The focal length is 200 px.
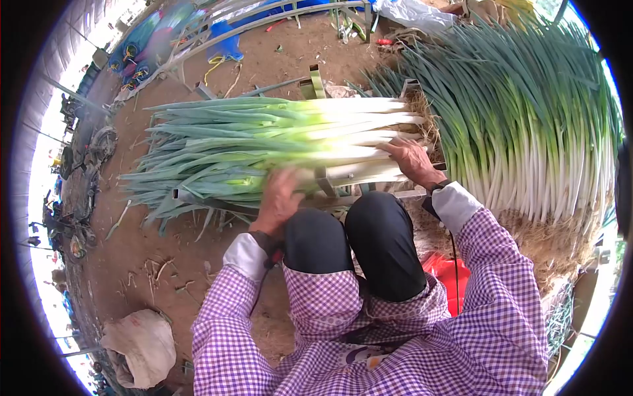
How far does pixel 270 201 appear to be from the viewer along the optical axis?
1.354 ft

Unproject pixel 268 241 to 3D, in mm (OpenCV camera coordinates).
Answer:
(-109, 102, 390)

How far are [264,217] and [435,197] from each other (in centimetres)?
35.0

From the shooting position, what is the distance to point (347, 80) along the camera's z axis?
92.0cm

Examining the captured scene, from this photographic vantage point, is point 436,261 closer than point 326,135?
No

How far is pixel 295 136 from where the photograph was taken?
503mm

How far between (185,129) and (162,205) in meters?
0.244

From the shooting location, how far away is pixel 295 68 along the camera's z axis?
3.349 feet

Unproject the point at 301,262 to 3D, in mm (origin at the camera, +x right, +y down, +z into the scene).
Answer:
(-34, 110, 302)

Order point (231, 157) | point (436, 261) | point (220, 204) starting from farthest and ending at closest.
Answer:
point (436, 261), point (220, 204), point (231, 157)

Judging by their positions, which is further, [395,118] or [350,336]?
[395,118]

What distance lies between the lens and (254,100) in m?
0.501

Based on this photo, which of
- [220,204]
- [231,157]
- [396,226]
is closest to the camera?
[396,226]

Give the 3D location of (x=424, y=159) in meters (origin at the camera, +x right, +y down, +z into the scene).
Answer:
(0.231, -0.072, 0.418)

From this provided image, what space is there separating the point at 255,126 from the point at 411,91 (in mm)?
469

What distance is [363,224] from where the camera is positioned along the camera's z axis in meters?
0.327

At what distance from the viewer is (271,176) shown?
0.458m

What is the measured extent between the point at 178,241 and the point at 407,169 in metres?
1.163

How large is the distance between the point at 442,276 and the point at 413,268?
1.941 ft

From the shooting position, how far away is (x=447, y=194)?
331 millimetres

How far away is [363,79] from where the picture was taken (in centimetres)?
91.6

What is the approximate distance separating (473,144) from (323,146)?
2.079ft
